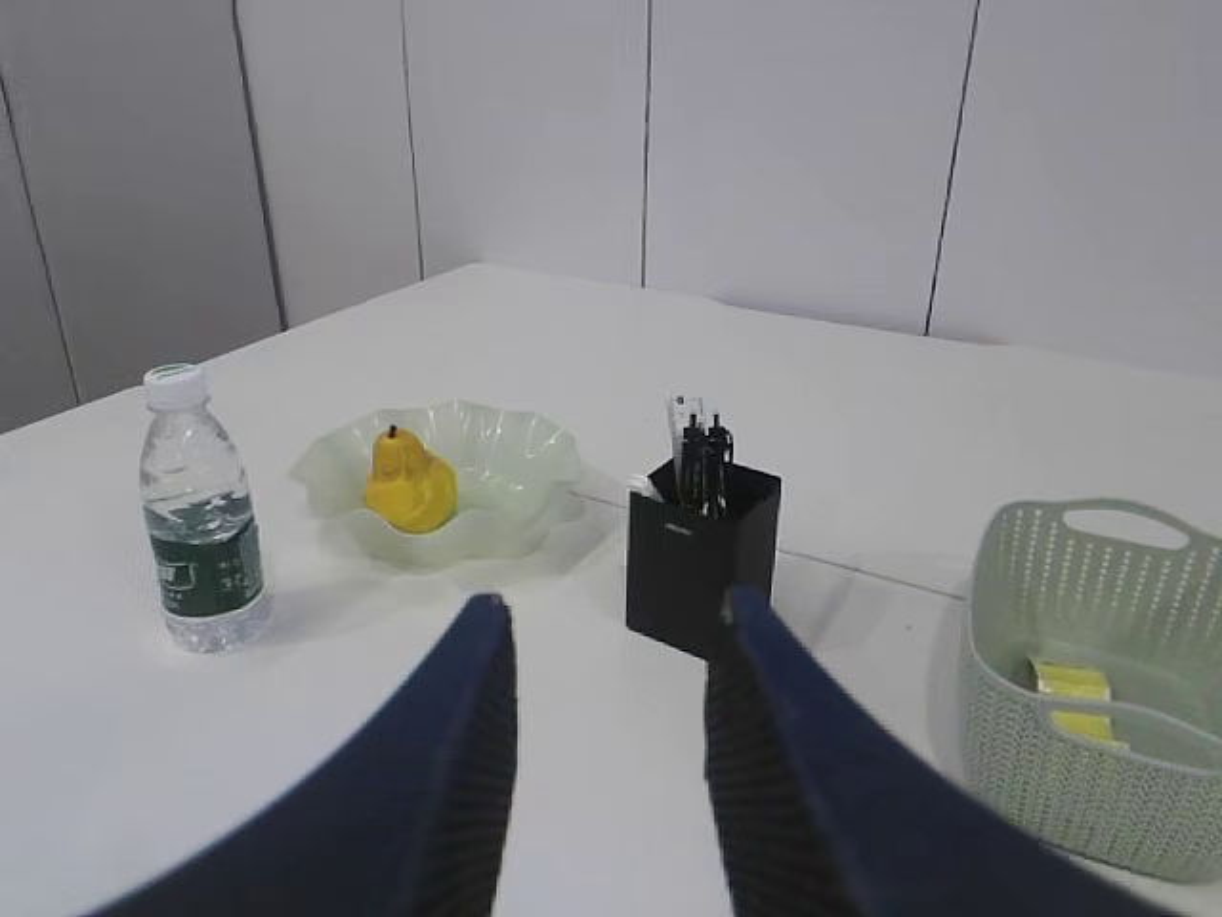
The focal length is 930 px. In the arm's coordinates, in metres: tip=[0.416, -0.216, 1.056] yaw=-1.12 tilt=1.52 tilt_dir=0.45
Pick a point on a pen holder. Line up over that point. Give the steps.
Pen holder: pixel (697, 547)
Spot straight below the gripper: below the picture
Error right in the picture ~ 0.066 m
Error up in the picture ~ 0.366 m
Picture right, in the arm's axes = (cos(yaw), sin(yaw)) = (cos(-1.12), sin(-1.12)) = (0.436, -0.900)
Picture up, in the arm's axes = (-sin(yaw), cos(yaw)) = (0.900, 0.436)
Move = error right * picture right + error up * picture up = 0.066 * (0.436, -0.900) + 0.366 * (0.900, 0.436) = (0.358, 0.100) m
New position = tip + move = (0.416, -0.216) + (0.358, 0.100) = (0.774, -0.116) m
Distance to move = sqrt(0.358**2 + 0.100**2) = 0.372 m
Lined up to begin with (within 0.02 m)? 0.372 >= 0.02, so no
